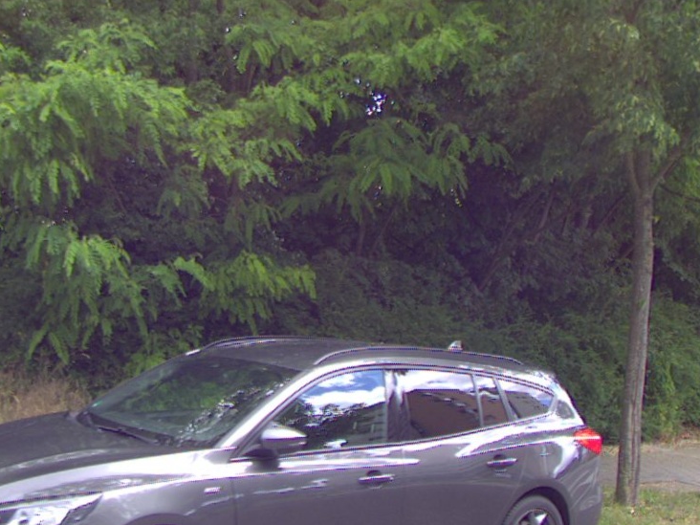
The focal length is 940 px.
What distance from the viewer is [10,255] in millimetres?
8772

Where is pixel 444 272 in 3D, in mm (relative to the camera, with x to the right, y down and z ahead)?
(1251, 142, 13655)

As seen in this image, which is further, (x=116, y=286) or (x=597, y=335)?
(x=597, y=335)

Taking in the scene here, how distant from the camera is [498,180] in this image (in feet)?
55.9

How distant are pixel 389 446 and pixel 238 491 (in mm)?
1123

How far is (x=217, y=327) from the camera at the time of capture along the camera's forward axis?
33.1 feet

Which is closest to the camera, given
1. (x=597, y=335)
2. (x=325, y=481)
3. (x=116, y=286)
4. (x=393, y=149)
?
(x=325, y=481)

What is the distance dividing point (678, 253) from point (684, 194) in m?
8.65

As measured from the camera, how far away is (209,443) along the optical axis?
4.44m

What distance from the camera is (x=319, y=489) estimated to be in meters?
4.82

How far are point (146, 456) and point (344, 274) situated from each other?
7.08 meters

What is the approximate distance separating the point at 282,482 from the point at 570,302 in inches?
399

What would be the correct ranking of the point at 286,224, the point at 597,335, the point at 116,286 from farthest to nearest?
the point at 597,335 → the point at 286,224 → the point at 116,286

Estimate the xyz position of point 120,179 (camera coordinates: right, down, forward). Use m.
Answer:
(-2.54, -0.91, 10.38)

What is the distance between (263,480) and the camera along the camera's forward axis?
456 cm

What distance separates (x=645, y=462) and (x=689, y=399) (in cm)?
533

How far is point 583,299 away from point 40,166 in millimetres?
9125

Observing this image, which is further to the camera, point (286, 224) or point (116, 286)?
point (286, 224)

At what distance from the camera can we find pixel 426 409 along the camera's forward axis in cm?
617

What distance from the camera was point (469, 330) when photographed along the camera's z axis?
12.2 metres

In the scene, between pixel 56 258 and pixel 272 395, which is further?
pixel 56 258

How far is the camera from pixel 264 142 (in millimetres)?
8261

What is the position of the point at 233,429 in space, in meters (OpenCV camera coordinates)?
(-0.56, 0.78, 4.56)
